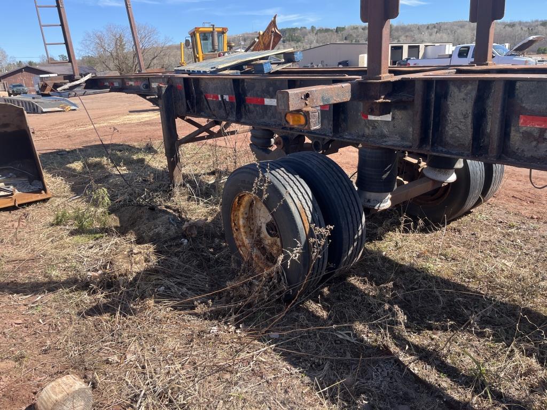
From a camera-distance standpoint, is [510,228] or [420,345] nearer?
[420,345]

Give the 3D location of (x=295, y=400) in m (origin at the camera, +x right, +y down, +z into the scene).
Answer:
(0.12, 1.11, 2.38)

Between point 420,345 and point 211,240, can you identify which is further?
point 211,240

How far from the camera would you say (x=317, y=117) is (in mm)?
2613

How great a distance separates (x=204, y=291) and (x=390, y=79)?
220 centimetres

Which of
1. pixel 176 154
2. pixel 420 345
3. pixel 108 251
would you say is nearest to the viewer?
pixel 420 345

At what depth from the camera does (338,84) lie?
8.44 feet

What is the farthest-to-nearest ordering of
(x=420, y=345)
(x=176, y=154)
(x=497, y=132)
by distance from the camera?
(x=176, y=154)
(x=420, y=345)
(x=497, y=132)

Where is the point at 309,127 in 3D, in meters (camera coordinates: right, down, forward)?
(0.22, -0.47, 2.56)

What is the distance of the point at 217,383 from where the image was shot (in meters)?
2.47

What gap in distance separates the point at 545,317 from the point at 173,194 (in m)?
4.32

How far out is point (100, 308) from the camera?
10.7 ft

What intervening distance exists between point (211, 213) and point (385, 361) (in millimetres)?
2846

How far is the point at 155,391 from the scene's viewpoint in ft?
7.96

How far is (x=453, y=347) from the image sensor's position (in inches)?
108

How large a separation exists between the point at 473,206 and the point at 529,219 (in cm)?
69

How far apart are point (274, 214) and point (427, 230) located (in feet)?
7.77

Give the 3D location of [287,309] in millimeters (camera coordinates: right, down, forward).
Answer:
(97, 744, 2967)

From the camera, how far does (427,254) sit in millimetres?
4027

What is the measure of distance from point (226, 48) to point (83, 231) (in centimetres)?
1515

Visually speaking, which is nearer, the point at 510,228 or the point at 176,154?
the point at 510,228

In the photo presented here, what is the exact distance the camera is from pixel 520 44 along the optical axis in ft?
41.2

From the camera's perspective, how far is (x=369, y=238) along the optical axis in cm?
437
